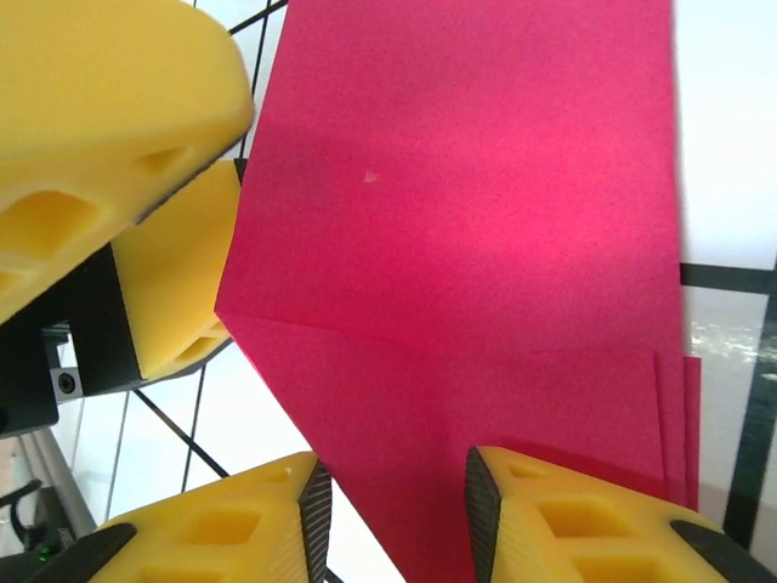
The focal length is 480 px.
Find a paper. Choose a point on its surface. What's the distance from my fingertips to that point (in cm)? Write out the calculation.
Where the fingertips would meet: pixel (398, 473), depth ≈ 9.3 cm
Paper: pixel (486, 243), depth ≈ 11.0 cm
Ahead = object depth - fingertip depth = 11.0 - 9.3 = 1.7 cm
Right of the fingertips ≈ 2.0 cm
Down from the fingertips ≈ -4.7 cm
Distance = sqrt(ahead^2 + right^2 + down^2) = sqrt(1.7^2 + 2.0^2 + (-4.7)^2) = 5.4 cm
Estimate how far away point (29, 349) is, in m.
0.110
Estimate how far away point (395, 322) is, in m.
0.119
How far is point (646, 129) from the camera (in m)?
0.091
